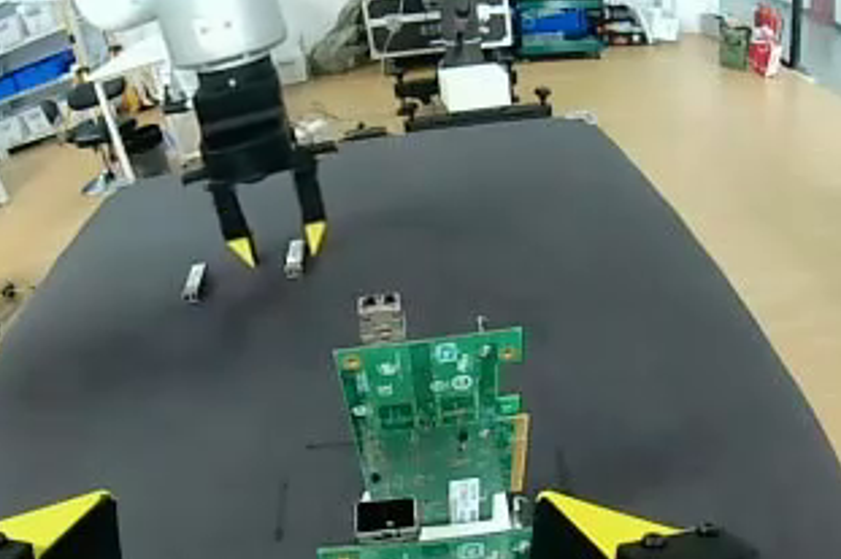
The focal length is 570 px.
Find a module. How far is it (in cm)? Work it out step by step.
Pixel: (439, 430)
Endpoints: (355, 440), (522, 421)
Apparent size = sqrt((522 - 355)**2 + (440 - 421)**2) = 168 px
Actual size ~ 6.5 cm
Depth = focal length * actual size / apparent size = 570 * 6.5 / 168 = 22.1 cm
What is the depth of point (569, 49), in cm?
326.0
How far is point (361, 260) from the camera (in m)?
0.509
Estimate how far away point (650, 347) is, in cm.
35.8
